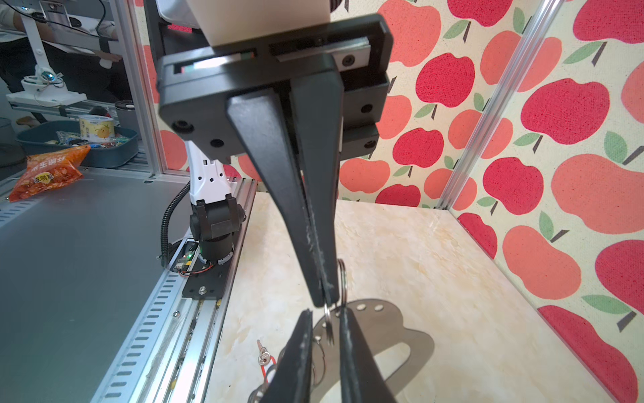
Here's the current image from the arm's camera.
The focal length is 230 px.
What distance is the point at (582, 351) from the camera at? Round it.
49cm
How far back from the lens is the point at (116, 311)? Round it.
37cm
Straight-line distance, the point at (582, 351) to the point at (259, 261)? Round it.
73cm
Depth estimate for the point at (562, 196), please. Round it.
55cm
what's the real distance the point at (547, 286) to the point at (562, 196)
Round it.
21cm
